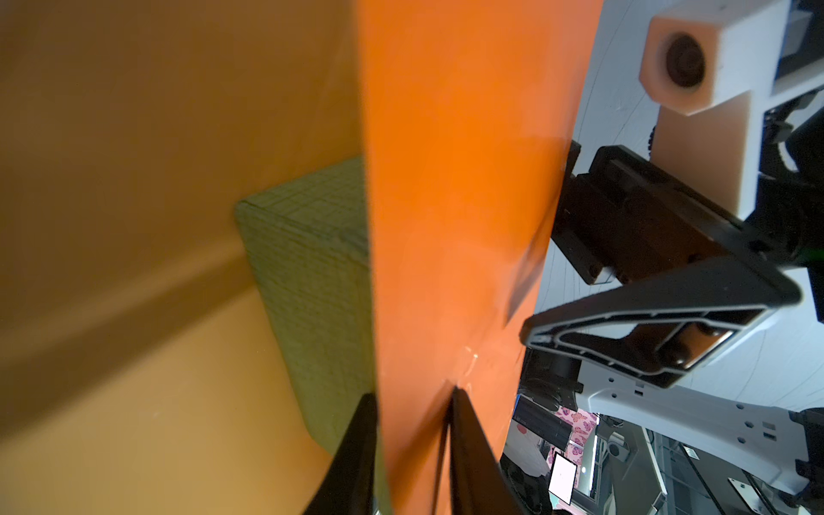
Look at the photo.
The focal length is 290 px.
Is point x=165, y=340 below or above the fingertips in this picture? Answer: In the picture, point x=165, y=340 is above the fingertips.
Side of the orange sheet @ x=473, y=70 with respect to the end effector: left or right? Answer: Should be right.
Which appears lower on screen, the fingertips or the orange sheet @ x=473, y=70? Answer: The fingertips are lower in the shot.
